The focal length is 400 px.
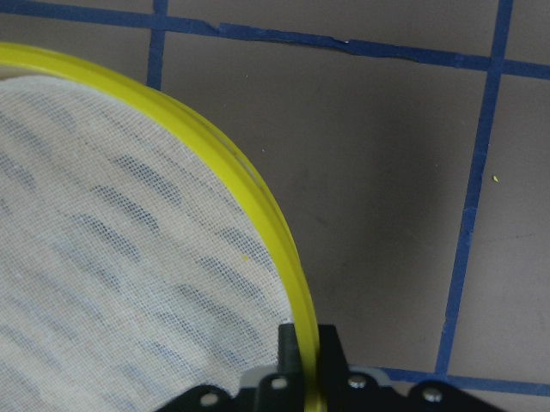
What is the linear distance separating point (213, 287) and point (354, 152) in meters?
0.16

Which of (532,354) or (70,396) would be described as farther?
(532,354)

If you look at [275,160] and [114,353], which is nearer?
[114,353]

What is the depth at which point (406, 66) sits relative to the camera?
27.8cm

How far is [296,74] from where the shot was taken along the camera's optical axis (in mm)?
278

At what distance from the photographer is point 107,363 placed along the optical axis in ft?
0.57

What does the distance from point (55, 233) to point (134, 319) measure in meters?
0.05

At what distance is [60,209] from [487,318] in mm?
299

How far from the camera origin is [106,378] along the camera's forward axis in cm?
17.4

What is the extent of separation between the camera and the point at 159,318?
0.554ft

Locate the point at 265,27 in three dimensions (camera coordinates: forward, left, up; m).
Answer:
(0.274, 0.007, 0.123)

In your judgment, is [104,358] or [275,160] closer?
[104,358]

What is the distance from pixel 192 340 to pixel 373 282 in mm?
170

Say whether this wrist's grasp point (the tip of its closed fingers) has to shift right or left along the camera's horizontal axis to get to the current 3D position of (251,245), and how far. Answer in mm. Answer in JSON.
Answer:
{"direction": "left", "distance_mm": 22}

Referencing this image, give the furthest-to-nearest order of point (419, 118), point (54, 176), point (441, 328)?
1. point (441, 328)
2. point (419, 118)
3. point (54, 176)

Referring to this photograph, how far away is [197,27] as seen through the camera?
0.897 ft

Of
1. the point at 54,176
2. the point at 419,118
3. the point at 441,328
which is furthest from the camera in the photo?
the point at 441,328

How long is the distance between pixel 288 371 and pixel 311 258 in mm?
176

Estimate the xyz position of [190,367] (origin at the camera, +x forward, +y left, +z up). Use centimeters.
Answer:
(17.0, 3.7, -6.9)

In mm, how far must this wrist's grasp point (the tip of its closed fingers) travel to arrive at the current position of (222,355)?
36

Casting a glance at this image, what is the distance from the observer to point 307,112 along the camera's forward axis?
282mm

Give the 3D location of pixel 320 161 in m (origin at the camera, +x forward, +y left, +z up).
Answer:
(0.287, -0.031, 0.032)

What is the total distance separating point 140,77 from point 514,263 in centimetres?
30.4

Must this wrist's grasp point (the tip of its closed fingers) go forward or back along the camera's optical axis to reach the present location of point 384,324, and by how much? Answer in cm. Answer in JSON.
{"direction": "forward", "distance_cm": 14.4}

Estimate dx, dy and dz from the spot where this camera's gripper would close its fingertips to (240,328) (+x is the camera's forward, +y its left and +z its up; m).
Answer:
(0.006, 0.027, 0.007)

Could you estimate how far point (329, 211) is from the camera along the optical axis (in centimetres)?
29.2

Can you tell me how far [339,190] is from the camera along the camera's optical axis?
29.0cm
